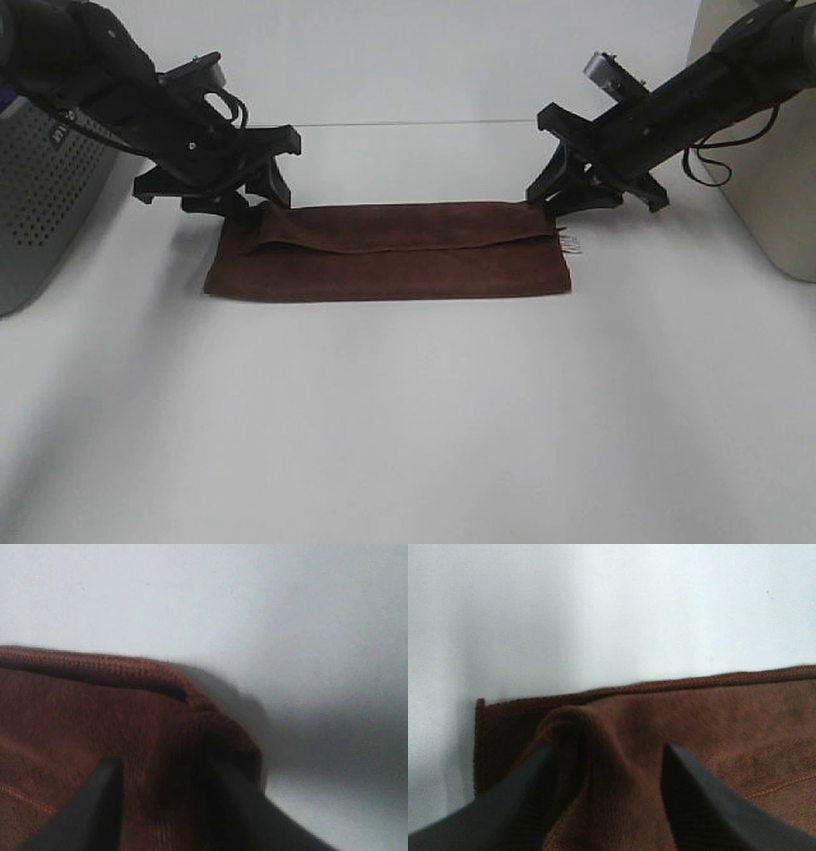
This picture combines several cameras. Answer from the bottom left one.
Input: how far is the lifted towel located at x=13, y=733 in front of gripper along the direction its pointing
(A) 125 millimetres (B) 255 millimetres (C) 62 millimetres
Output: C
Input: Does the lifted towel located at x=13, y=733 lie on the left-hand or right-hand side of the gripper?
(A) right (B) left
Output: B
